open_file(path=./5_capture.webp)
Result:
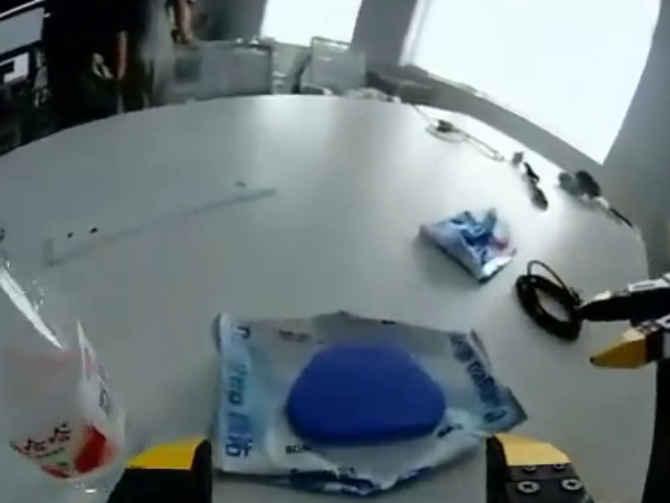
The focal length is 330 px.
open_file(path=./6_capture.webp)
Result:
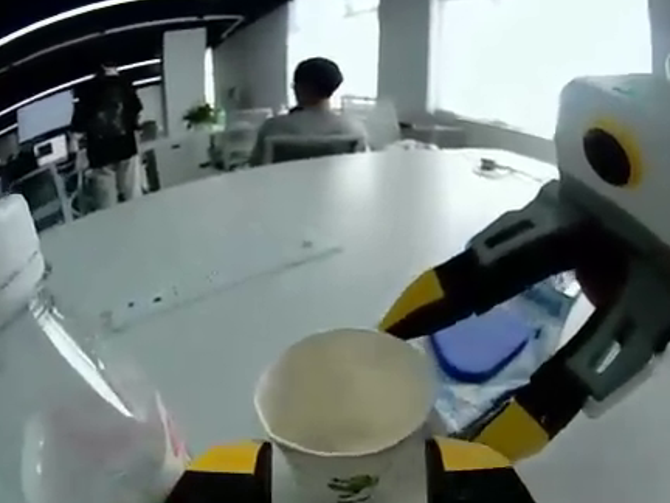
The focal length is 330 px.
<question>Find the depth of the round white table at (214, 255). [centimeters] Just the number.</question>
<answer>41.3</answer>
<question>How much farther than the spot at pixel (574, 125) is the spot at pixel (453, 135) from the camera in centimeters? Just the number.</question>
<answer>207.5</answer>
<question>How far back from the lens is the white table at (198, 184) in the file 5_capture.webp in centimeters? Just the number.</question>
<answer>41.5</answer>
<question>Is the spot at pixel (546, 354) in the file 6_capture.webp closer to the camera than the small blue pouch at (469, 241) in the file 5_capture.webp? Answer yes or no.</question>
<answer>Yes.</answer>
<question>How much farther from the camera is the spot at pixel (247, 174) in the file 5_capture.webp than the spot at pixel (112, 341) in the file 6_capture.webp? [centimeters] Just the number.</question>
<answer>19.9</answer>
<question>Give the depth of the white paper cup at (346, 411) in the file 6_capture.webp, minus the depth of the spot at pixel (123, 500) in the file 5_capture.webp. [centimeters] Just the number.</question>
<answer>10.3</answer>
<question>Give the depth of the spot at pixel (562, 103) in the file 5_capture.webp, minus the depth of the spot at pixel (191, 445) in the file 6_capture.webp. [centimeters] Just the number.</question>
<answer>145.7</answer>
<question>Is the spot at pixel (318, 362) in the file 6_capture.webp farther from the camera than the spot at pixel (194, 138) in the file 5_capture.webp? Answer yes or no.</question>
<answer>No.</answer>
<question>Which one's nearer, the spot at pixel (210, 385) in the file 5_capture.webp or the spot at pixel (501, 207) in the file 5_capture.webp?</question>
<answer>spot at pixel (210, 385) in the file 5_capture.webp</answer>
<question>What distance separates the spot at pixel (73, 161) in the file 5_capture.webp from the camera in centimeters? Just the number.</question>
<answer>44.0</answer>
